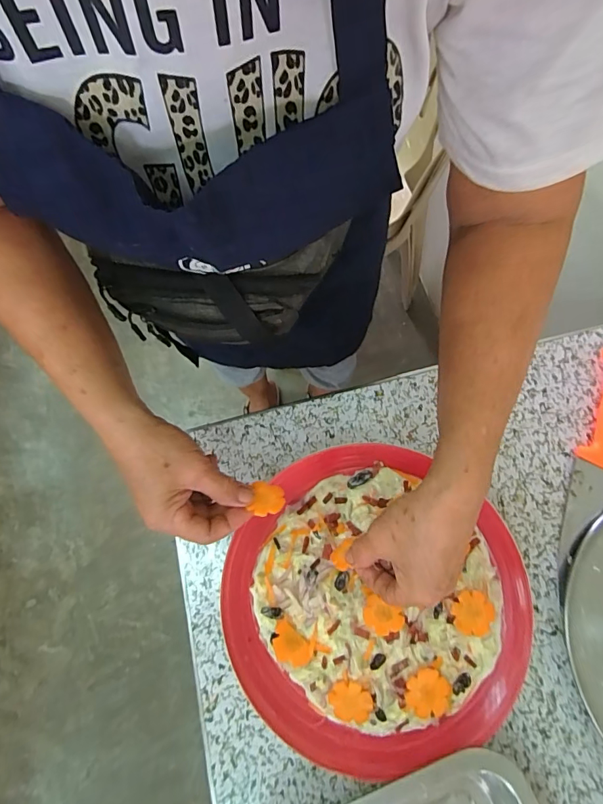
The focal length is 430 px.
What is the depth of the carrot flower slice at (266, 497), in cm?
36.0
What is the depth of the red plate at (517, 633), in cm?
38.7
